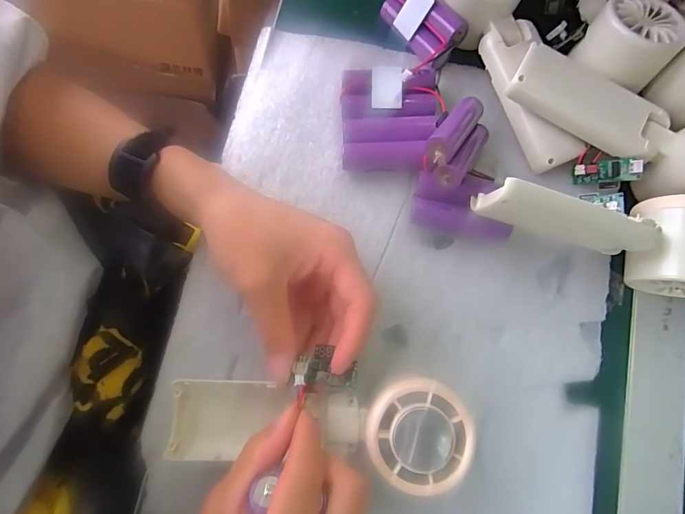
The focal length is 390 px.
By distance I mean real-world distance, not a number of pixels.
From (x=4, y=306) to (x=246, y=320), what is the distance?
14.3 centimetres

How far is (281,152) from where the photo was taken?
281 millimetres

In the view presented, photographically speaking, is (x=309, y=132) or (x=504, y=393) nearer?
(x=504, y=393)

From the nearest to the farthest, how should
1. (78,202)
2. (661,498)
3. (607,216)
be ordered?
(607,216), (661,498), (78,202)

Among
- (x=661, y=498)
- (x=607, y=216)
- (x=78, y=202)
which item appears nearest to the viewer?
(x=607, y=216)

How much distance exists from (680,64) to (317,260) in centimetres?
26.5

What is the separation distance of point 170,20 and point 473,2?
2.042ft

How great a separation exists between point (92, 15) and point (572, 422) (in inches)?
35.45

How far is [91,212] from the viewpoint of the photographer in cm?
32.3

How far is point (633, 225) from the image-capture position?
221 millimetres

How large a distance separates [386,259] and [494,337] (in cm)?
8.8

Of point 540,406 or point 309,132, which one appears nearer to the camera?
point 540,406

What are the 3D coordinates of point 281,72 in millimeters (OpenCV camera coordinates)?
(-46, -141, 295)

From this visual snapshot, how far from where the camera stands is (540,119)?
0.857ft

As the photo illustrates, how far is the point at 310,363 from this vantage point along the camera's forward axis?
212mm

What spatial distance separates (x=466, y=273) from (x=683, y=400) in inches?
6.63

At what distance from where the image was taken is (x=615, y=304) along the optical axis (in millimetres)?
273

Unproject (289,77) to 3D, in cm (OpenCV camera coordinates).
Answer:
(-4.0, -13.6, 29.4)

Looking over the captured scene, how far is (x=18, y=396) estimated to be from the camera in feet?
0.80

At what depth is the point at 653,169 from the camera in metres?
0.26

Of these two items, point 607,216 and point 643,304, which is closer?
point 607,216

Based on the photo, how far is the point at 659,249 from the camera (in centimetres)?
23.4

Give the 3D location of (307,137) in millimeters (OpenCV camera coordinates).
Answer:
(-26, -88, 284)
